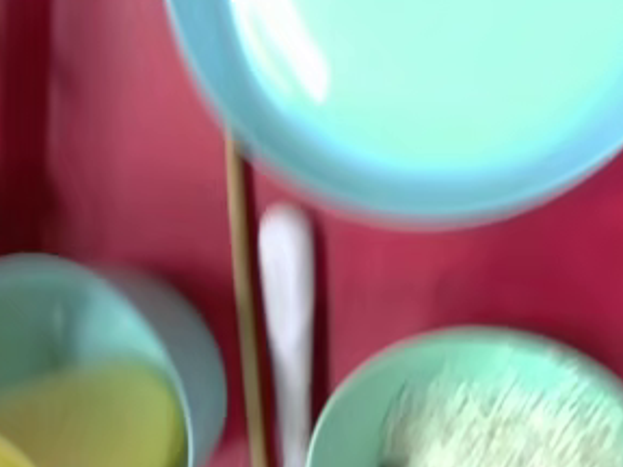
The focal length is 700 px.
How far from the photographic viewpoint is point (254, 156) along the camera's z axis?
0.886 ft

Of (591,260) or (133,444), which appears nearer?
(591,260)

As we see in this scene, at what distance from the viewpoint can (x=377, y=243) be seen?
0.256 m

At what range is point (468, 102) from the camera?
23.0 centimetres

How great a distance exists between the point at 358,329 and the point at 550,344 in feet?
0.235

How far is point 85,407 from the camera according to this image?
10.47 inches

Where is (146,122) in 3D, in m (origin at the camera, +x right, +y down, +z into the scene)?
(-0.064, -0.044, 0.288)

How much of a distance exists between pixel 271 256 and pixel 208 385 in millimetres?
55

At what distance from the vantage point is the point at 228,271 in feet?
0.934

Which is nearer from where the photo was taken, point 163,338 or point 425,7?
point 425,7

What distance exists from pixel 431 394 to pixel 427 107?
0.105 meters

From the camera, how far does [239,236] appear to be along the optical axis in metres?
0.277

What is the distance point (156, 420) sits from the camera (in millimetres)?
278

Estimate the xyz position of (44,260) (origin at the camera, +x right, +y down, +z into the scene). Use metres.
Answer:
(-0.114, 0.012, 0.321)

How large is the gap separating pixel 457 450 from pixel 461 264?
2.79 inches

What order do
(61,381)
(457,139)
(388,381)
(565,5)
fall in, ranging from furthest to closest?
(61,381) → (388,381) → (457,139) → (565,5)

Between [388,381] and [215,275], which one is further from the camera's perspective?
[215,275]

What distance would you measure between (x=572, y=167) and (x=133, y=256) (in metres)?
0.182

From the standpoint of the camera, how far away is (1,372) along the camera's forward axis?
0.995 ft

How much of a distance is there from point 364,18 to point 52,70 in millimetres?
137

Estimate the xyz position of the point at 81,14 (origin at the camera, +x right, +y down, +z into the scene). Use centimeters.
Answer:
(-9.0, -8.7, 29.2)

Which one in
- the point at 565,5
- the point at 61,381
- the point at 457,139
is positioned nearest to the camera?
the point at 565,5

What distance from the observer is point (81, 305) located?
30.2 centimetres
